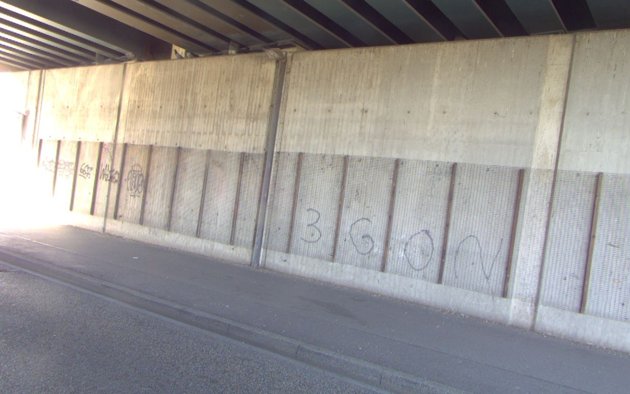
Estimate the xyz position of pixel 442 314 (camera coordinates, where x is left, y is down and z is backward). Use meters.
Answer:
(-2.08, 1.84, -7.45)

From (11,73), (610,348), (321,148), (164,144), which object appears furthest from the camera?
(11,73)

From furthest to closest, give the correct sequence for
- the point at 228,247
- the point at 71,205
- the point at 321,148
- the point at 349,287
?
the point at 71,205
the point at 228,247
the point at 321,148
the point at 349,287

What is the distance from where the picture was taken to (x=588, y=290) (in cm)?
664

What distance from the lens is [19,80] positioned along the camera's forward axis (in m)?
15.9

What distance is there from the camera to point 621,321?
6433mm

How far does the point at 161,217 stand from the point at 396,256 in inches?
248

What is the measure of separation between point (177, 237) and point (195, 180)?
1.44 meters

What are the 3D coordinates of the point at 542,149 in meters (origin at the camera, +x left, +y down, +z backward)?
(-3.56, -0.71, -7.26)

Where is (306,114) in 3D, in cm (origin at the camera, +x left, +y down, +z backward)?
(18, -163, -959)

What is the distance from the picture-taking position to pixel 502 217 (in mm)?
7411

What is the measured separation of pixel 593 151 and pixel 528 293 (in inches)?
88.9

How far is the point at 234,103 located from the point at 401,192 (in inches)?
181

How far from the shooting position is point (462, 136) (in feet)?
25.8

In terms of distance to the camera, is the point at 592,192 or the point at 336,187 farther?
the point at 336,187

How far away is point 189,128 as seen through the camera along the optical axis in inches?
447

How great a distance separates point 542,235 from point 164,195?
8597mm

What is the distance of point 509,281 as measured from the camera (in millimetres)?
7230

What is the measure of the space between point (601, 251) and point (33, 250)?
32.1ft

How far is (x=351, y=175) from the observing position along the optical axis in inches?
350

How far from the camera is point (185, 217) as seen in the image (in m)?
11.2

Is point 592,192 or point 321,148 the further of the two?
point 321,148

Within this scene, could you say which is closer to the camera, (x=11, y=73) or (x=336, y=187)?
(x=336, y=187)
